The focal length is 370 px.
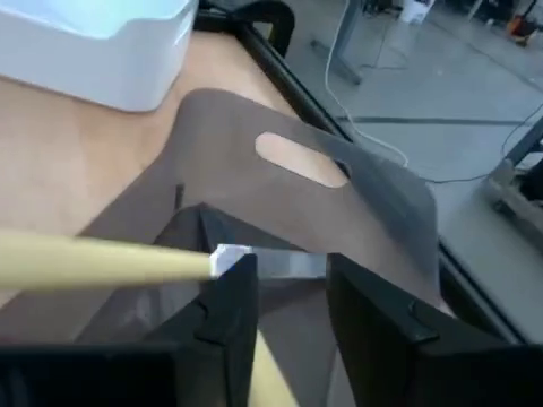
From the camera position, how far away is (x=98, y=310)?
175 mm

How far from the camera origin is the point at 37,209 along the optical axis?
206 millimetres

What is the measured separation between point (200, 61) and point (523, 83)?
4.541 metres

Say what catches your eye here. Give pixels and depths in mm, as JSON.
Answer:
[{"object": "knife", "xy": [51, 262], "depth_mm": 109}, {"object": "grey bin", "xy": [389, 204], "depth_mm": 205}]

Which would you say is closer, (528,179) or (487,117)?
(528,179)

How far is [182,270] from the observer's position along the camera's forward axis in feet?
0.460

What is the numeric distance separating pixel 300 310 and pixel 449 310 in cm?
10.2

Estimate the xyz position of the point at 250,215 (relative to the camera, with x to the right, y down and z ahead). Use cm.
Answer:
(-1.4, 0.8, 24.6)

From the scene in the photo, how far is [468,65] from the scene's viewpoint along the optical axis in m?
3.902

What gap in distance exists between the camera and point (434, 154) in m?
2.304

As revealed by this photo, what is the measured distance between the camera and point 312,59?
9.091 feet

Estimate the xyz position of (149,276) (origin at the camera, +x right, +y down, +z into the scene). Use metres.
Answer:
(-0.044, 0.027, 0.131)

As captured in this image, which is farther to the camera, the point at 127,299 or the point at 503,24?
the point at 503,24

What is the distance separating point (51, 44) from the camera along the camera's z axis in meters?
0.253

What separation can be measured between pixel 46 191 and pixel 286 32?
0.404 meters

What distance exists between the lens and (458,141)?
253.2cm

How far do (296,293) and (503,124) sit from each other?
341.7 cm
